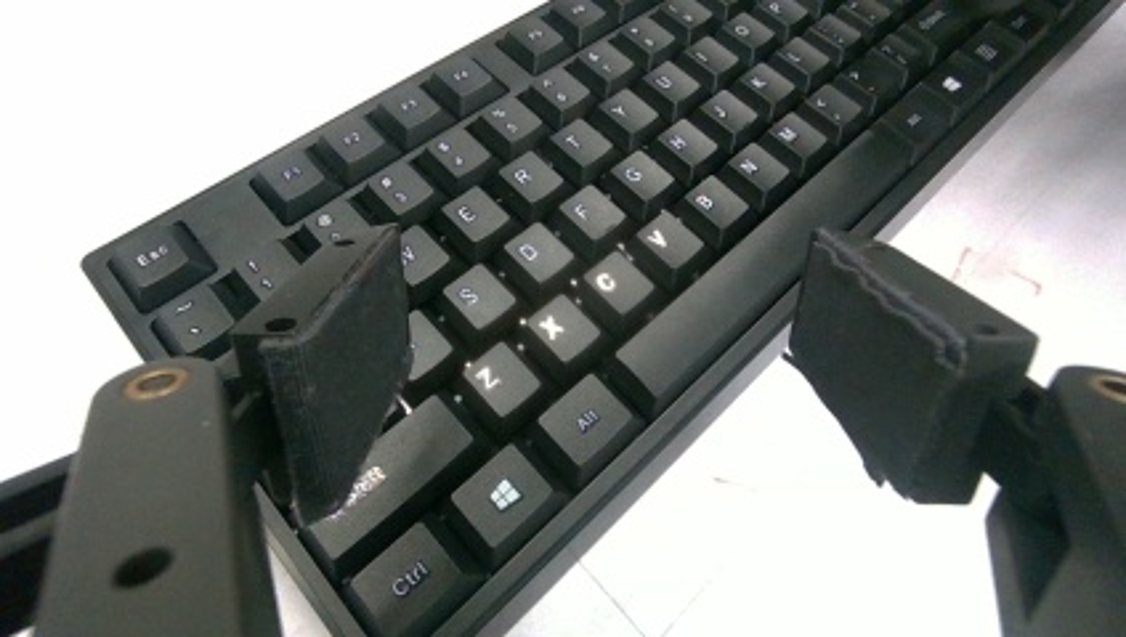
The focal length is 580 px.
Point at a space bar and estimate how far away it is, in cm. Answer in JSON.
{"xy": [694, 330], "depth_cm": 13.9}
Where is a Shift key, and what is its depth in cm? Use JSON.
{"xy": [423, 457], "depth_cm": 12.1}
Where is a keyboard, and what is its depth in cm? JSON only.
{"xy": [606, 165], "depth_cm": 16.1}
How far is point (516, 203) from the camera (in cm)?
15.3
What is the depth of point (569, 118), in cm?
16.7
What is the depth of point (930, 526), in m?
0.138
